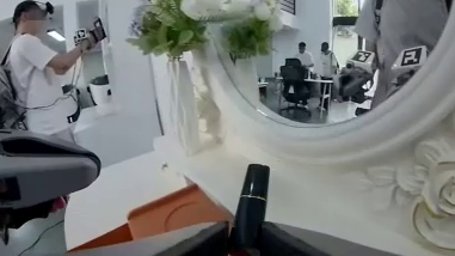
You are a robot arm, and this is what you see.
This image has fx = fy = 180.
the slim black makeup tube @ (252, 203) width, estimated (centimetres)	2.0
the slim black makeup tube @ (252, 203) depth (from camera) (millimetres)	123
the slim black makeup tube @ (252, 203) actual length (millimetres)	66
